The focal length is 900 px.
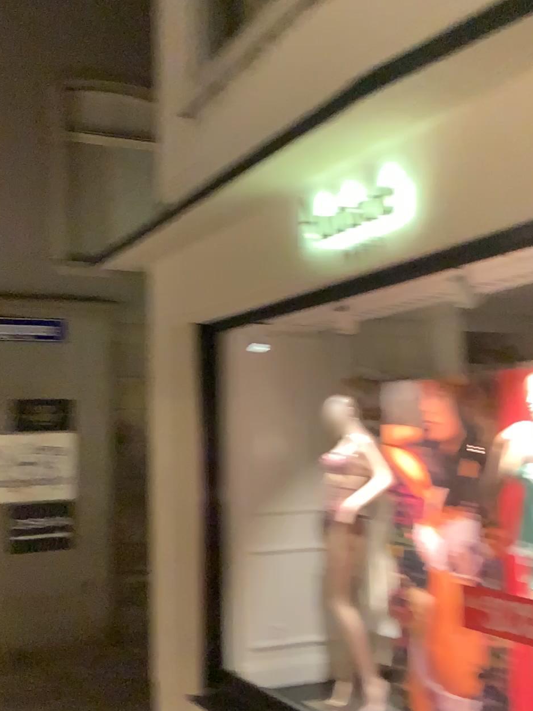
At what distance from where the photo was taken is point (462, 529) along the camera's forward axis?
174 inches

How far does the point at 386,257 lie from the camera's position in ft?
12.3

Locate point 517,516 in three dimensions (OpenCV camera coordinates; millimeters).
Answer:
(1003, 641, 3672)

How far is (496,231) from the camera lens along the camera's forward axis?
319cm

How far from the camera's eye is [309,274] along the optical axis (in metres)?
4.20

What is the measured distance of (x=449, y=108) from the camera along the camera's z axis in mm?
3206

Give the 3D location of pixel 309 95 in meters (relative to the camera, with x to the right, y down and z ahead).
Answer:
(0.20, -1.21, 4.15)

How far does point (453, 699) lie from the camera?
4508 mm

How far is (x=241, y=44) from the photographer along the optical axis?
4.92m

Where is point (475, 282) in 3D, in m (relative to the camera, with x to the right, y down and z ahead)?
(0.81, -0.28, 3.51)

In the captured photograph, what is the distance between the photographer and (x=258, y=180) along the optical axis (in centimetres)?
407

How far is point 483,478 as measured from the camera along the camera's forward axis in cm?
418
